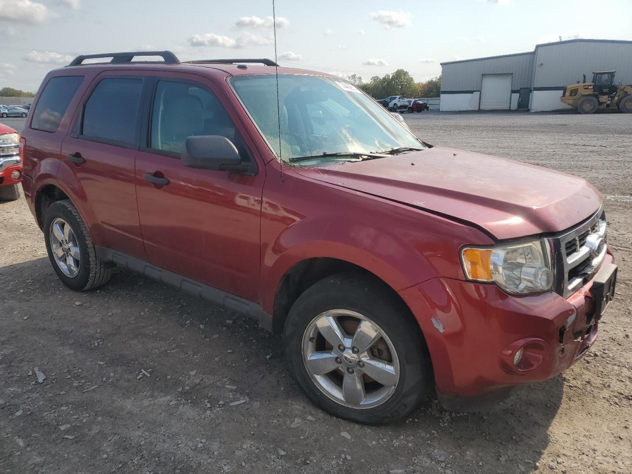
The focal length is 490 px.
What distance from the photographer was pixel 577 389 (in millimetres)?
2900

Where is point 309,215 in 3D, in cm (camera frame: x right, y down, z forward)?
(-4, -12, 257)

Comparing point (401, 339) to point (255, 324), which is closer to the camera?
point (401, 339)

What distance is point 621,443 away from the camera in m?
2.46

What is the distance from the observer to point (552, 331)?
2107 millimetres

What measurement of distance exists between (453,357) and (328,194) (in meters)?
1.00

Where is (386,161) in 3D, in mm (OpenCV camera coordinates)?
(435, -466, 3029)

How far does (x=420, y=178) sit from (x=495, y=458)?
57.4 inches

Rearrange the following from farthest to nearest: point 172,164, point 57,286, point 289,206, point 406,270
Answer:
1. point 57,286
2. point 172,164
3. point 289,206
4. point 406,270

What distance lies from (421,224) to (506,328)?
0.57 m

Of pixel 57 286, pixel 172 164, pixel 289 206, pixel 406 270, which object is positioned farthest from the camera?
pixel 57 286

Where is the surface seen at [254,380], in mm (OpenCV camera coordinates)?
(-388, 902, 3066)

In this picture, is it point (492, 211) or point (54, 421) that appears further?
point (54, 421)

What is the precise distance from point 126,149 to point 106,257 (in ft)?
3.35

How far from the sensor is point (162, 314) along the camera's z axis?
13.2 ft

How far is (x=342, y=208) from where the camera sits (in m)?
2.45

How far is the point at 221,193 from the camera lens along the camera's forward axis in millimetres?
2967

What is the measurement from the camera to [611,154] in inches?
465

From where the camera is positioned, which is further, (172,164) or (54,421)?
(172,164)

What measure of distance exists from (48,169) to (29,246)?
2.09m

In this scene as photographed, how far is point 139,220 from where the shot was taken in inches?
141

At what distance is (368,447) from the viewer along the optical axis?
97.7 inches

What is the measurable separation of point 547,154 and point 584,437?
36.4ft
